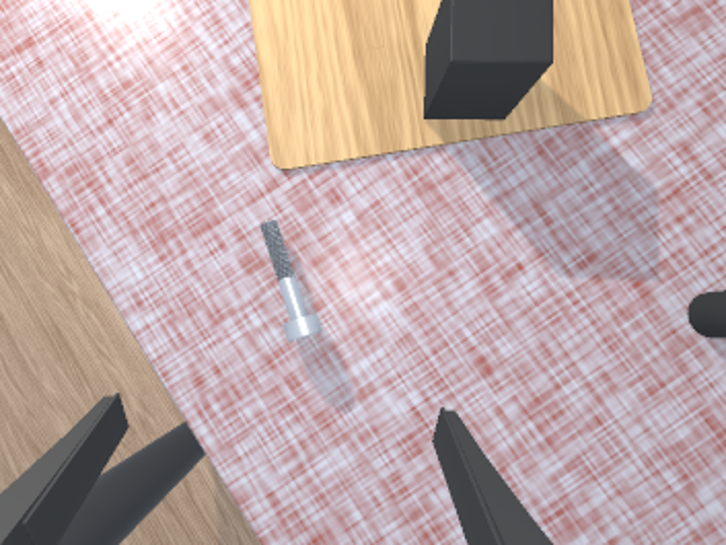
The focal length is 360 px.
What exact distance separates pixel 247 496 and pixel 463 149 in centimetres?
26.9

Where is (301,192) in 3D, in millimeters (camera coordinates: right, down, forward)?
(-44, -54, 250)

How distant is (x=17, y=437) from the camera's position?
888mm

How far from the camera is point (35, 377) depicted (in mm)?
924

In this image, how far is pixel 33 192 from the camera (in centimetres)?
101.7

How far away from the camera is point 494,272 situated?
0.256m

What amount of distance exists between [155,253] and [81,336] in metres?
1.038

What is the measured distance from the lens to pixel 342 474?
0.729 ft

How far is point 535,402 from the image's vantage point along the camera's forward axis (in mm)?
244

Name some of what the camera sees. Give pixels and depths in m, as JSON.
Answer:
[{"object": "block", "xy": [488, 42], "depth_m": 0.218}, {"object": "bolt", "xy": [288, 286], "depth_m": 0.221}]

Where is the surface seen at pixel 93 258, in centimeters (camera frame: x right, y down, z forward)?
(-18.7, -1.0, 22.6)

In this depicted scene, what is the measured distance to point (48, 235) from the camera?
1.000 meters

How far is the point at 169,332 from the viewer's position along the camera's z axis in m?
0.224
